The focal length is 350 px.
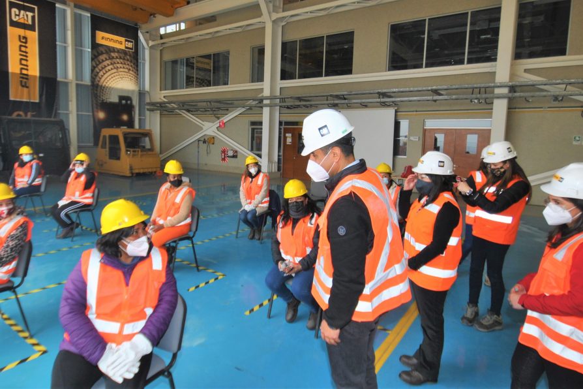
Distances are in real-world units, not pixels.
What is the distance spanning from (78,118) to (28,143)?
14.2 feet

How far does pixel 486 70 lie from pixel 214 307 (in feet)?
37.3

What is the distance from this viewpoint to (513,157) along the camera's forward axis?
10.6 ft

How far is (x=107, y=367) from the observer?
5.97ft

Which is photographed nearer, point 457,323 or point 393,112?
point 457,323

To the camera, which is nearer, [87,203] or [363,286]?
[363,286]

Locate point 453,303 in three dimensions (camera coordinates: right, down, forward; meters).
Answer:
(1.94, 1.30, 4.14)

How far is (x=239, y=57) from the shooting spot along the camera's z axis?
659 inches

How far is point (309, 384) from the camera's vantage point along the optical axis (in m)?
2.63

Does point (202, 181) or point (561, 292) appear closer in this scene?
point (561, 292)

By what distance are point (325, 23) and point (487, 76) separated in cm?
659

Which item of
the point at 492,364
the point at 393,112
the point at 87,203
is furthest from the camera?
the point at 393,112

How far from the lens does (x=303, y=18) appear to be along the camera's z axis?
1463 cm

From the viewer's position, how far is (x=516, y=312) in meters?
3.90

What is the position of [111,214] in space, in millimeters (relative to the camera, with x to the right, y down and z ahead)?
(-1098, 122, 2115)

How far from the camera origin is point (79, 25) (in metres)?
16.6

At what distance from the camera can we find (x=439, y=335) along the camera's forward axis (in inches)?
96.5

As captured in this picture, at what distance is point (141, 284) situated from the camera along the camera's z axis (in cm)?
206

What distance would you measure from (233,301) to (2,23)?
1624cm

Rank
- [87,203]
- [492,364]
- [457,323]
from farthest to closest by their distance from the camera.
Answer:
1. [87,203]
2. [457,323]
3. [492,364]

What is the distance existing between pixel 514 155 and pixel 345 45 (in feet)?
39.9

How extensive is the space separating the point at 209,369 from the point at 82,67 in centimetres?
1869

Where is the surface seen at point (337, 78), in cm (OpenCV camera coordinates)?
(186, -469, 1402)
